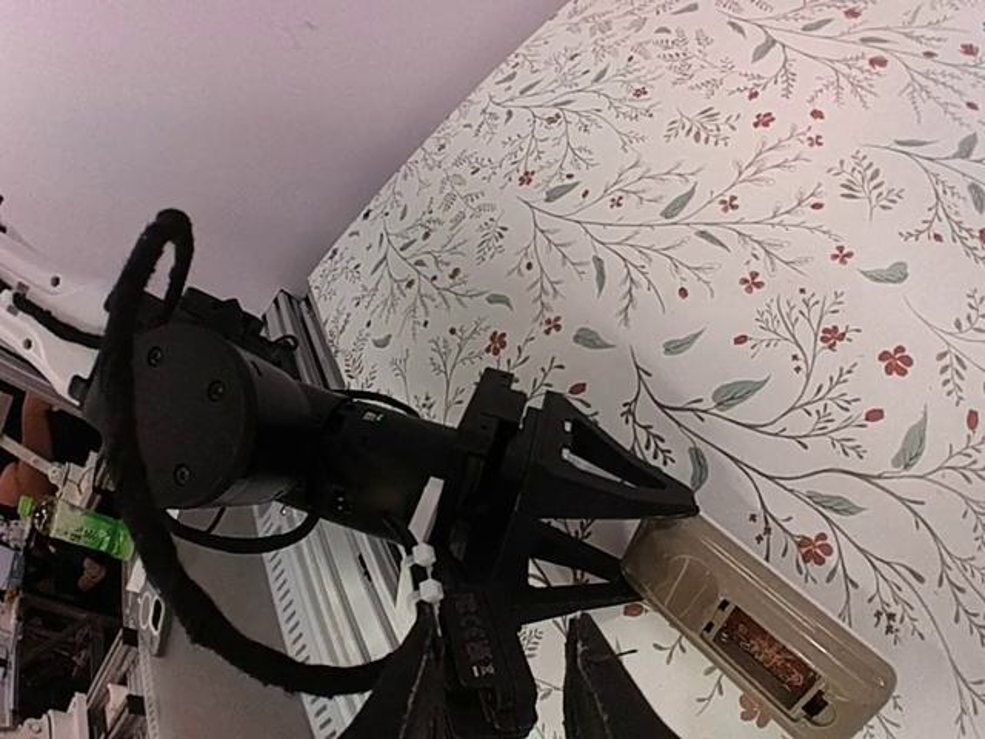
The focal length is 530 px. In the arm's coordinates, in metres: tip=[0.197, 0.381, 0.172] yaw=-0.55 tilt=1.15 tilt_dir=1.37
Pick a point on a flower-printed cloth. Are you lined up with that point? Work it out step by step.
Flower-printed cloth: at (699, 216)
Going straight down, the gripper lands at: (701, 639)
Gap right in the image ~ 0.046 m
Gap up in the image ~ 0.238 m
Image right, in the arm's axes = (cos(yaw), sin(yaw)) = (cos(-0.55), sin(-0.55)) = (0.853, -0.523)
Image up, in the arm's axes = (-sin(yaw), cos(yaw)) = (0.523, 0.853)
Move = gap right * image right + gap up * image up = 0.046 * (0.853, -0.523) + 0.238 * (0.523, 0.853) = (0.164, 0.179) m
Goal = tip + move = (0.197, 0.381) + (0.164, 0.179) = (0.361, 0.560) m
Length of the move = sqrt(0.164**2 + 0.179**2) = 0.243 m
Lined up (within 0.02 m)? 0.243 >= 0.02, so no
